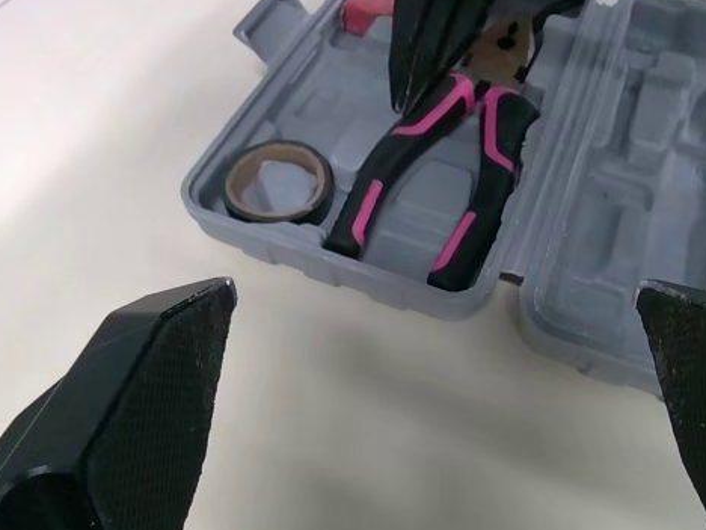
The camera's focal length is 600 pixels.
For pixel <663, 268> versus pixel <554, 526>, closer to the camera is pixel <554, 526>.
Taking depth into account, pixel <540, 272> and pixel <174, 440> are 145 mm apart.
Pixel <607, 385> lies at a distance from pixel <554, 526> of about 48 mm.
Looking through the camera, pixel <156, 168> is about 250 mm away.
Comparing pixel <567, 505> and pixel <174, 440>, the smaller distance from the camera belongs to pixel <174, 440>.
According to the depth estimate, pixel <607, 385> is 188 mm from the camera.
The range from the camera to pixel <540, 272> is 193 mm.
